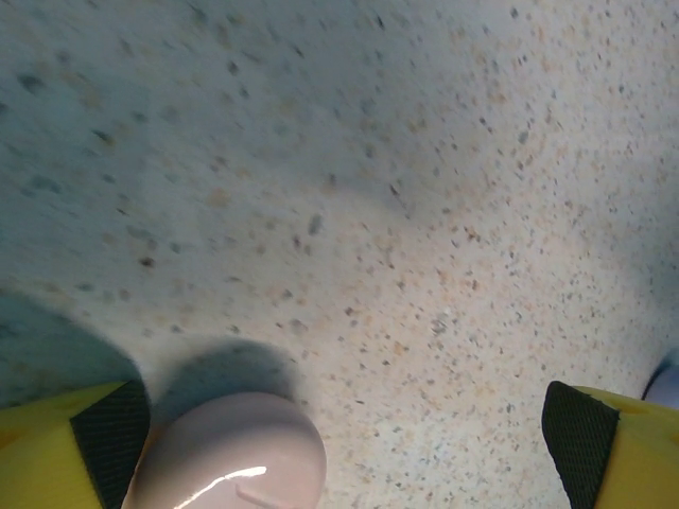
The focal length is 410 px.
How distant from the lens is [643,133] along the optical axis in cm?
18.6

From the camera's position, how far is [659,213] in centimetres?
21.6

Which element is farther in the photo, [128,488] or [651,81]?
[651,81]

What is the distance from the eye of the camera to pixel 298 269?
0.358 feet

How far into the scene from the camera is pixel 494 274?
0.154 meters

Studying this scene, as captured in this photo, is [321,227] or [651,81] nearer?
[321,227]

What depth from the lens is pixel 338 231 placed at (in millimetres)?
113

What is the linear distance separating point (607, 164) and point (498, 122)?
0.076 metres

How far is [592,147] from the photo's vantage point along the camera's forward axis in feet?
0.548

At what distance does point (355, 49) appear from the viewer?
10.2 cm

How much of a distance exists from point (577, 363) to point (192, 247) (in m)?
0.202

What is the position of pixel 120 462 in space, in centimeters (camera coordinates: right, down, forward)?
(-4.5, 4.3, 8.5)

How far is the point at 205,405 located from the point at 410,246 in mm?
73

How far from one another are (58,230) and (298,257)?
2.08 inches

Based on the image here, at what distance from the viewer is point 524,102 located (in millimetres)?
139

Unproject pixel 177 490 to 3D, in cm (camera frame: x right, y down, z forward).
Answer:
(-3.4, 5.0, 8.6)

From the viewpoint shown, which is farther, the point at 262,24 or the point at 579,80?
the point at 579,80

